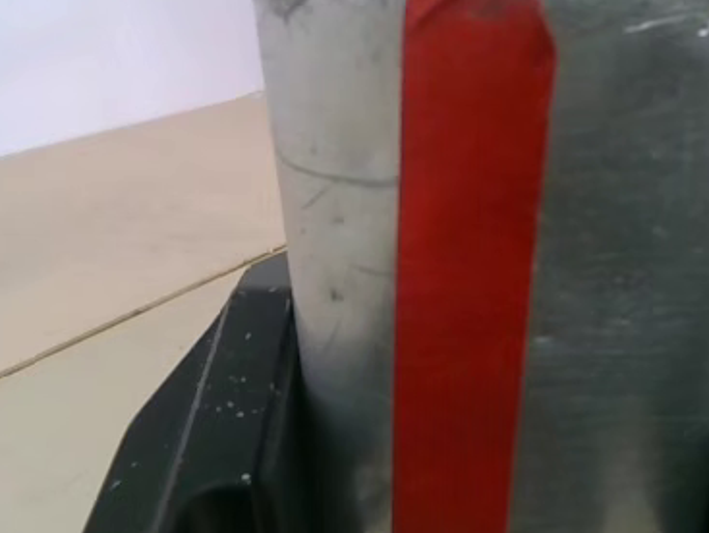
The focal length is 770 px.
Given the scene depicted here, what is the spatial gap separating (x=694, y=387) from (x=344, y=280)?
30 mm

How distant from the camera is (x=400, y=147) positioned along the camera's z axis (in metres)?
0.056

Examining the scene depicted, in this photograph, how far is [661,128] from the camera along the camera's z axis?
0.174 feet

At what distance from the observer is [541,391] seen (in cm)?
5.9

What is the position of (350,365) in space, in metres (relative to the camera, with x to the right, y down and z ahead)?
(0.000, 0.008, 0.064)

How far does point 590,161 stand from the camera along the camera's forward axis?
54 millimetres

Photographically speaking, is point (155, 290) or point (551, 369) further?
point (155, 290)

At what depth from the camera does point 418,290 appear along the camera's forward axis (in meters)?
0.058

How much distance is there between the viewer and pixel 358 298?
0.199 ft

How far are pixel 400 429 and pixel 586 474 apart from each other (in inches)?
0.62

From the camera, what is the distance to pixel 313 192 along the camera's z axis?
6.1cm

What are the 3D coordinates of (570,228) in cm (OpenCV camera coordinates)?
(1.6, -0.3, 5.5)

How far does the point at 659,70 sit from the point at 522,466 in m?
0.033

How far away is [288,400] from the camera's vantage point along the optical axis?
0.065 meters

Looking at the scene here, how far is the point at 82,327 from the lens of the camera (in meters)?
0.332

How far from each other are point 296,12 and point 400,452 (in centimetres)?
3.7

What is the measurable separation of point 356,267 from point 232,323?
1.8cm

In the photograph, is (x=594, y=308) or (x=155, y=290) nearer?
(x=594, y=308)

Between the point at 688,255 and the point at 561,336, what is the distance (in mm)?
11

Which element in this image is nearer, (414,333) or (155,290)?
(414,333)

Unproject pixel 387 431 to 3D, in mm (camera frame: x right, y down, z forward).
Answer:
(3, 14, 64)
